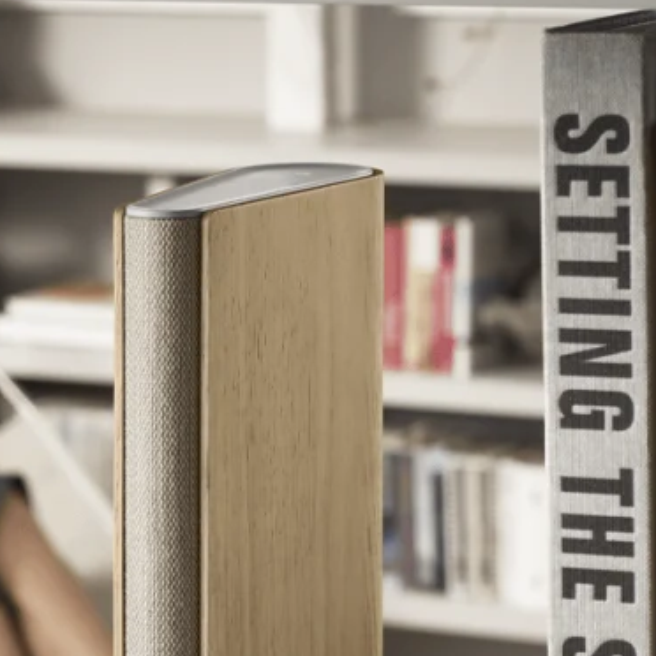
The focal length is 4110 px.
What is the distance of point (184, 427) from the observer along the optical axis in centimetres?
138

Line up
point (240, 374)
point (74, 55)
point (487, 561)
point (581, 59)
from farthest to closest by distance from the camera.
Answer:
point (74, 55) > point (487, 561) > point (240, 374) > point (581, 59)

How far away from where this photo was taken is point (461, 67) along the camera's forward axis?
697cm

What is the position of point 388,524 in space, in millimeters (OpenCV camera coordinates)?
(95, 307, 6428)

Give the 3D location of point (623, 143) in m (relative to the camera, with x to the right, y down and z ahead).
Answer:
(0.09, -0.05, 1.19)

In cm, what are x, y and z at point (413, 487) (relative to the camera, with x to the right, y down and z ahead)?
(13, 24, 630)

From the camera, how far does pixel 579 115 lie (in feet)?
3.94

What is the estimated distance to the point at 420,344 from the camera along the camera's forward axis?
624 cm

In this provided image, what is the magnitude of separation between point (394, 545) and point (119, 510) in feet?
16.4

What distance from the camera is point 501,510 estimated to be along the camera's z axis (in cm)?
621

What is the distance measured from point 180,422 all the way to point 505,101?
5.60 m

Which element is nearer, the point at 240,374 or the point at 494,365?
the point at 240,374

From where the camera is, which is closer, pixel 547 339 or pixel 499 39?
pixel 547 339

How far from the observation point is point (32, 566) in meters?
5.55

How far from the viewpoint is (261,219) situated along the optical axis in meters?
1.44

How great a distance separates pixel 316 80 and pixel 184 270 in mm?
5338

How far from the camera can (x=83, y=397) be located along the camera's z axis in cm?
705

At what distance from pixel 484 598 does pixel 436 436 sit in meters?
0.33

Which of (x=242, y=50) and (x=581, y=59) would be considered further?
(x=242, y=50)

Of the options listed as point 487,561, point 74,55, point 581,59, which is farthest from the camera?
point 74,55

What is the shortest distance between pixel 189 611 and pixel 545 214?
0.26 meters

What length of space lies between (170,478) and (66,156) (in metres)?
5.19

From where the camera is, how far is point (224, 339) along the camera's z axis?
140 cm
